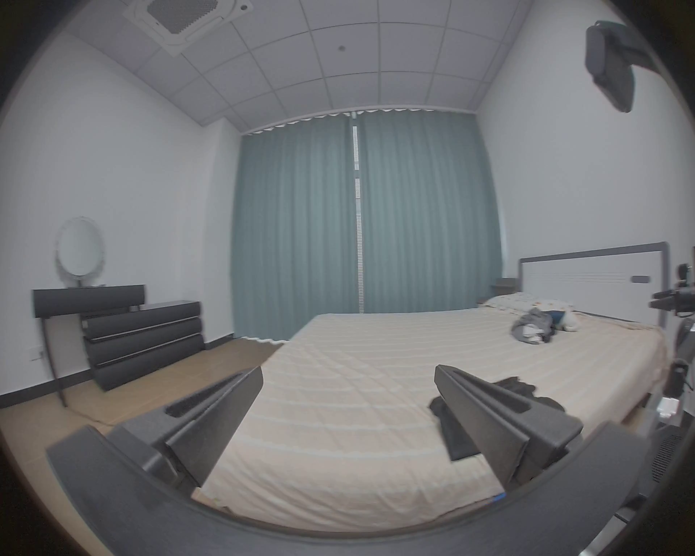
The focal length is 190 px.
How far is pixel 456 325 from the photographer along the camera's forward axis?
1095 mm

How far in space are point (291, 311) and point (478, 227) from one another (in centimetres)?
234.4

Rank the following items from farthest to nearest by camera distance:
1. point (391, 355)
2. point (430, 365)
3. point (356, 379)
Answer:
point (391, 355), point (430, 365), point (356, 379)

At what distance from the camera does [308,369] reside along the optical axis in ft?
2.078

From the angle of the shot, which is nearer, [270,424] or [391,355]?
[270,424]

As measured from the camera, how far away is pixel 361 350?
823 mm

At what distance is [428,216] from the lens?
1.893 m

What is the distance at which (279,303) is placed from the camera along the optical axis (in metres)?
2.109

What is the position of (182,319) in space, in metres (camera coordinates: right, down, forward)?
(-1.664, 0.420, 1.492)

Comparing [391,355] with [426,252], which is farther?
[426,252]

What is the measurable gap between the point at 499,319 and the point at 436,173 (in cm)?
168.2

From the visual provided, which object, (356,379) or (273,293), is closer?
(356,379)

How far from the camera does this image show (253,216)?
2.139 metres

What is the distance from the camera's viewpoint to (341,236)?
2016 mm

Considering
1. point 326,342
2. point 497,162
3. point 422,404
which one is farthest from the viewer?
point 497,162

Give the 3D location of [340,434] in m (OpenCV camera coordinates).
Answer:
(-0.014, 0.337, 0.332)

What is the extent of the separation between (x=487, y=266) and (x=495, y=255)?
0.595 feet

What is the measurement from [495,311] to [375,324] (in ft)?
3.461

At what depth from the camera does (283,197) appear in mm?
2090

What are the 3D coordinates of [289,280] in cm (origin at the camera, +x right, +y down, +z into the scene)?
(-66.4, 2.5, 209.1)

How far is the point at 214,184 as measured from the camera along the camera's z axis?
1810mm

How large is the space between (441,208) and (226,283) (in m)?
2.693

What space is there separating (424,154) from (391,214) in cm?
89.9
